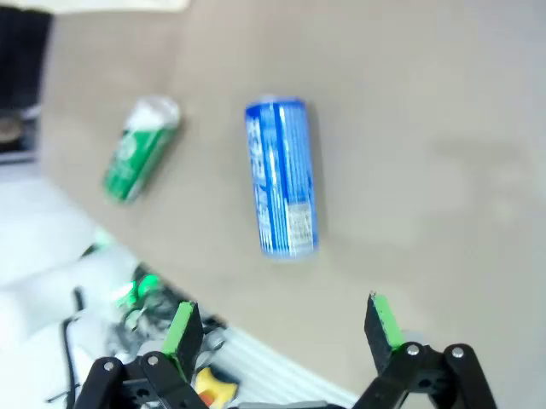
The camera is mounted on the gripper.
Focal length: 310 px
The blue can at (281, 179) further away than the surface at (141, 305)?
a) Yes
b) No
b) No
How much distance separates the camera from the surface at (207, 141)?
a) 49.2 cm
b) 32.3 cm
b) 32.3 cm
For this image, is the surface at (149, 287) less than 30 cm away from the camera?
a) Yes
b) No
b) No
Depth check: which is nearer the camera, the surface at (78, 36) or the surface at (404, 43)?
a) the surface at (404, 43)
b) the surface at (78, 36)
a) the surface at (404, 43)
